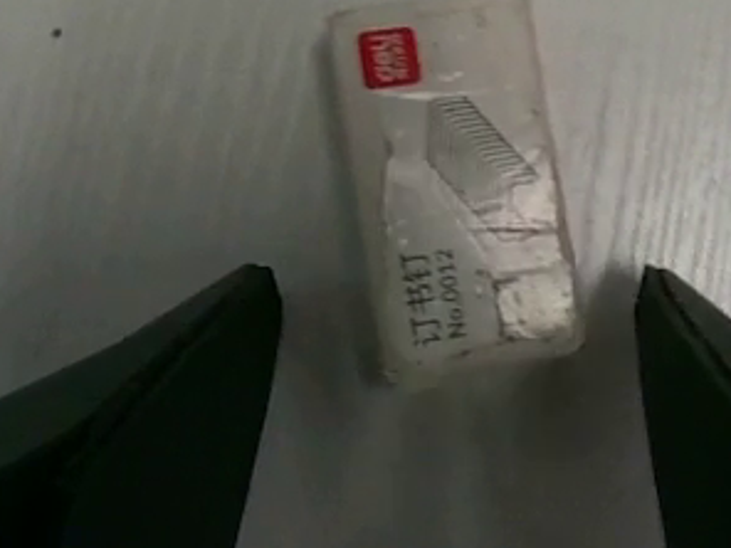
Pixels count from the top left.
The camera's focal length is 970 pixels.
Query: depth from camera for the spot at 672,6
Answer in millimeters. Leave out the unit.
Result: 151
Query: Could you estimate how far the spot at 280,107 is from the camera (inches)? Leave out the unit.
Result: 6.1
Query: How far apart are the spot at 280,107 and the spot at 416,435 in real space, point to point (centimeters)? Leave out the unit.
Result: 5.6
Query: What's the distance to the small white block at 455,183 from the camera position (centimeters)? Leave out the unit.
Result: 13.9
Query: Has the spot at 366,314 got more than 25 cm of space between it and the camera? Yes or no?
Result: no
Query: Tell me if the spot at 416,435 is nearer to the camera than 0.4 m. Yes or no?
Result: yes
